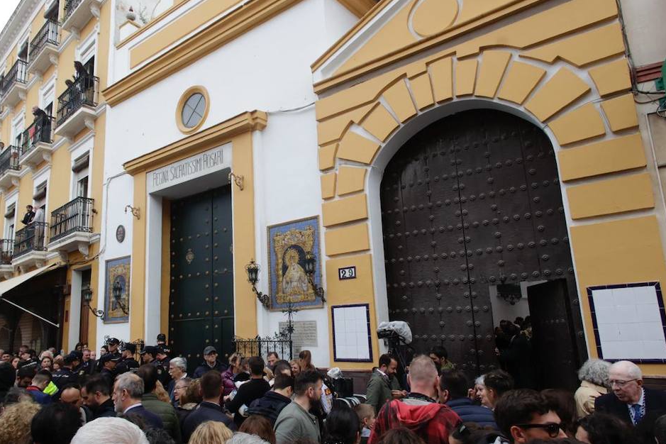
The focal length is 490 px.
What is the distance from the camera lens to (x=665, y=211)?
578 centimetres

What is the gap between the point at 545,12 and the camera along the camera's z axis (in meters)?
6.91

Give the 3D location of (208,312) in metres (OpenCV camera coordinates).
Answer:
(-2.73, 1.98, 10.52)

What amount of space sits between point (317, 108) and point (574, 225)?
4684 mm

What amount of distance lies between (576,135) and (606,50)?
109 cm

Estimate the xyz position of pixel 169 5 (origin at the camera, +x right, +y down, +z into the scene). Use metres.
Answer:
(-4.46, -5.86, 13.39)

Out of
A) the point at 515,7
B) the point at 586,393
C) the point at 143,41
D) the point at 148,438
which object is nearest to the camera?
the point at 148,438

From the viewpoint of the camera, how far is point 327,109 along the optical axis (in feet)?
28.8

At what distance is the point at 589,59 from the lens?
21.2 feet

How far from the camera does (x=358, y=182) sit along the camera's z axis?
26.7 ft

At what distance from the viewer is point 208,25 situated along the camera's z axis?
10.9m

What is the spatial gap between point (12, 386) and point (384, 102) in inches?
253

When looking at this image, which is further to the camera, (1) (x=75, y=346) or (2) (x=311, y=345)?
(1) (x=75, y=346)

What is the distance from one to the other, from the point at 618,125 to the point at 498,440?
5.03m

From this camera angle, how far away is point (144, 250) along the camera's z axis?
11.1 meters

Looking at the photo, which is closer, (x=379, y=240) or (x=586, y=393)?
(x=586, y=393)

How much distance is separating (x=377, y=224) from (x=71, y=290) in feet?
34.2

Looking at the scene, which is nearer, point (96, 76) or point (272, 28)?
point (272, 28)

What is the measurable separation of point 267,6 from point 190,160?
11.6ft

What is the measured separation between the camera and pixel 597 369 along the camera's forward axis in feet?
14.4

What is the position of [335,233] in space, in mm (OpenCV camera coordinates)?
(23, 203, 8204)

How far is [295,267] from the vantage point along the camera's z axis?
859 cm

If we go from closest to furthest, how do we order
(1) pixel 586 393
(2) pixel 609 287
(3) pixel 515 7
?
(1) pixel 586 393 → (2) pixel 609 287 → (3) pixel 515 7
